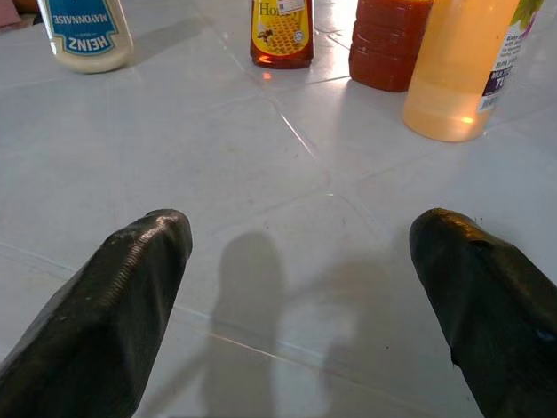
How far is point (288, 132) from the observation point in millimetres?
239

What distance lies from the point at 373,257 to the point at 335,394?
61 mm

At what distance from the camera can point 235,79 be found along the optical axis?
0.30 m

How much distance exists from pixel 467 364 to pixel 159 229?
7.3 centimetres

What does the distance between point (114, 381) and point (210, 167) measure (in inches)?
6.05

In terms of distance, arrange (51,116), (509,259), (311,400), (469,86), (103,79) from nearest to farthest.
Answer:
1. (509,259)
2. (311,400)
3. (469,86)
4. (51,116)
5. (103,79)

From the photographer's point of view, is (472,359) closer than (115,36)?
Yes

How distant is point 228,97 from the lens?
0.28m

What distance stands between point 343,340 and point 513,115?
229mm

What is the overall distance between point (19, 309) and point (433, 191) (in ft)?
0.64

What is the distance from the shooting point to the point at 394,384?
12.0cm

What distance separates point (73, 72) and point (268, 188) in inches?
8.88

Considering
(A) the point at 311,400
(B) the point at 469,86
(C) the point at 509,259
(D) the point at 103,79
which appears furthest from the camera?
(D) the point at 103,79

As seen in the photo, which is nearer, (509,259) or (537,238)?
(509,259)

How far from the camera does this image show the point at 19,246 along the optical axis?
0.16 m

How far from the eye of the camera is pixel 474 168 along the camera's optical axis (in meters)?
0.21

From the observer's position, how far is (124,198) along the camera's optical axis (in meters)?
0.19

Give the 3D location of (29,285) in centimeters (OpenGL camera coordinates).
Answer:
(-9.8, -3.0, -14.6)

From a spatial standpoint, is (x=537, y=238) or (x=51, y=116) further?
(x=51, y=116)

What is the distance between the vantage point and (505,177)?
209 mm

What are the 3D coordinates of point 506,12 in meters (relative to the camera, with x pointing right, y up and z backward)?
(0.112, 0.097, -0.183)

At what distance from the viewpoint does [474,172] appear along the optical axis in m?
0.21

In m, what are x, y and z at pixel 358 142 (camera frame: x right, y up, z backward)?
(0.050, 0.041, -0.232)
